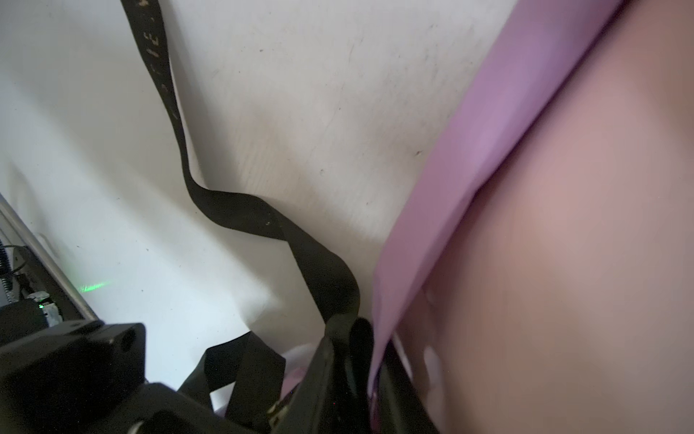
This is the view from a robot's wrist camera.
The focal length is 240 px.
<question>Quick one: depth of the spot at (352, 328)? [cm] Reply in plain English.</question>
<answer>The scene depth at the spot at (352, 328) is 8.7 cm.</answer>
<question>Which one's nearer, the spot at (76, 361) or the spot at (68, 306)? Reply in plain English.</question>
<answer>Measured from the camera, the closer of the spot at (76, 361) and the spot at (68, 306) is the spot at (76, 361).</answer>
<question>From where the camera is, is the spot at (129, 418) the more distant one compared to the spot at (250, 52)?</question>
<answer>No</answer>
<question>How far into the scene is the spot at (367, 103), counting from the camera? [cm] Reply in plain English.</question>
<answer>The camera is separated from the spot at (367, 103) by 12.1 cm.</answer>
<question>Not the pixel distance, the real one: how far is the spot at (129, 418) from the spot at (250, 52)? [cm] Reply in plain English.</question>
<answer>As the crow flies, the spot at (129, 418) to the spot at (250, 52) is 16.8 cm.</answer>
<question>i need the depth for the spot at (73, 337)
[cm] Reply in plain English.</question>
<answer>Measured from the camera, the spot at (73, 337) is 8.7 cm away.</answer>
